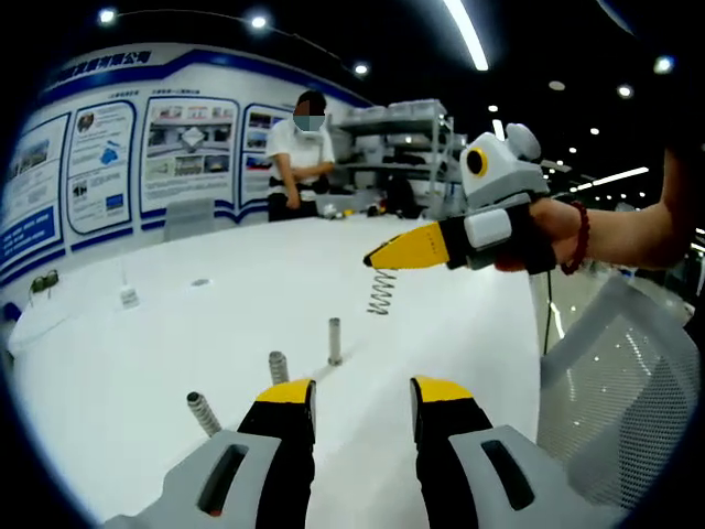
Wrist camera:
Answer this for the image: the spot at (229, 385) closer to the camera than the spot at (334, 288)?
Yes.
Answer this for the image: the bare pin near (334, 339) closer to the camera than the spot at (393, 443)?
No.
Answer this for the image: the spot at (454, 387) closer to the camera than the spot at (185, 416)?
Yes.
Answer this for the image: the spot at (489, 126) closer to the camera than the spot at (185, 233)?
No.
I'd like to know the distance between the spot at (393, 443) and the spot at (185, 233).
179.8cm.
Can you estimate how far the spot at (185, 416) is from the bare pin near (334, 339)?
18.1cm.
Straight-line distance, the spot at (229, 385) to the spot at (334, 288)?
28.0cm.
